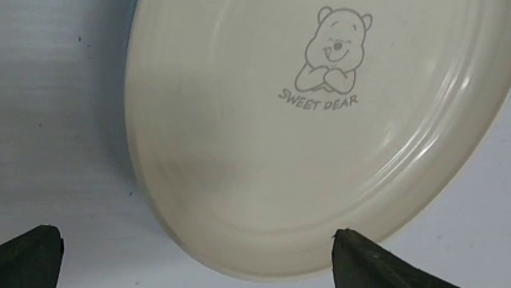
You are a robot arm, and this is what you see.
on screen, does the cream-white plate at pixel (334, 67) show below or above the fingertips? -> above
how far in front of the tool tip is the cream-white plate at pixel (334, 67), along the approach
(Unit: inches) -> 4.1 inches
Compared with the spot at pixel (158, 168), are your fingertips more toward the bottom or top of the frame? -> bottom
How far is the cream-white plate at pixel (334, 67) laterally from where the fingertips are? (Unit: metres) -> 0.061 metres right
